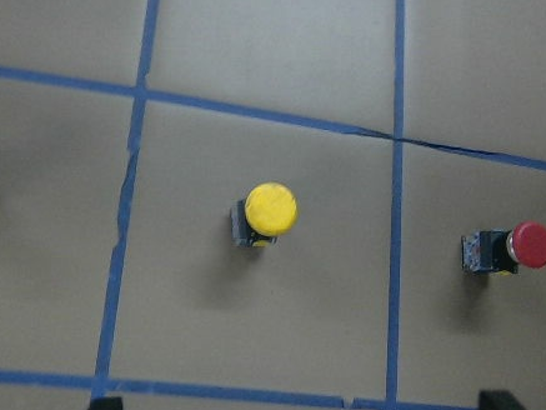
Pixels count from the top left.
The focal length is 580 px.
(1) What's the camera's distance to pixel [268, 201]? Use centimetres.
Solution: 41.8 cm.
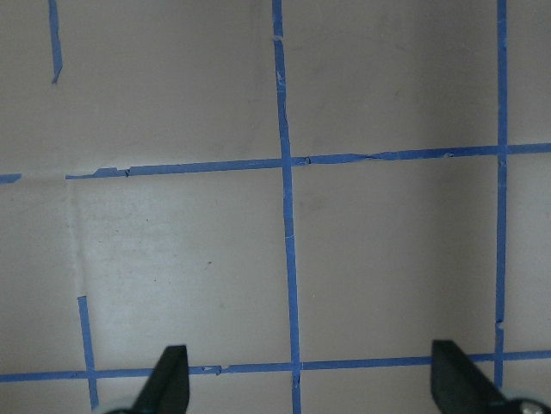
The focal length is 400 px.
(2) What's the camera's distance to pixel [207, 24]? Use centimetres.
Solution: 43.1 cm.
